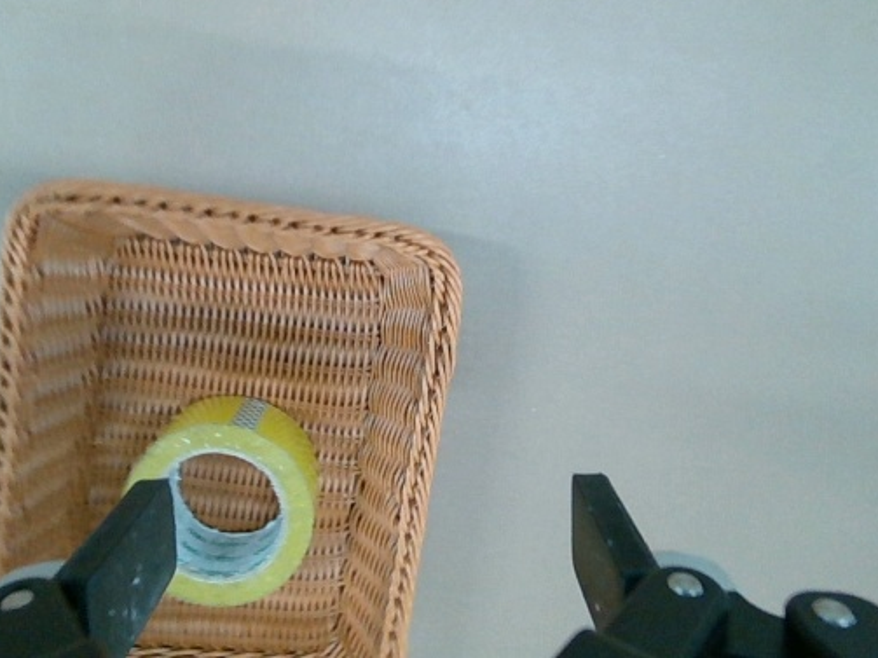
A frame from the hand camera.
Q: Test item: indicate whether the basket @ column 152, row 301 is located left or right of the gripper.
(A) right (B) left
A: B
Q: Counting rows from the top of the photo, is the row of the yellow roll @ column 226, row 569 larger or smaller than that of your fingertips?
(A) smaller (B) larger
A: B
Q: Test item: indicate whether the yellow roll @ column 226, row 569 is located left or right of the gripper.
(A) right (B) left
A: B
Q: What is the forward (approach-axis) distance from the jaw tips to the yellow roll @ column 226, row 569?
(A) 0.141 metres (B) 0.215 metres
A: B
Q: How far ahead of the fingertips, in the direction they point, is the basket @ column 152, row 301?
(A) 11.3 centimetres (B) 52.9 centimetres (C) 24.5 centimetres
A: C
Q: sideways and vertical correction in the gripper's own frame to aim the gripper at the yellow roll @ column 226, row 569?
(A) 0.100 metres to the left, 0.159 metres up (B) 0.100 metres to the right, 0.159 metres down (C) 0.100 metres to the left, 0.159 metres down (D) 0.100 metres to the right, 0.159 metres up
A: C
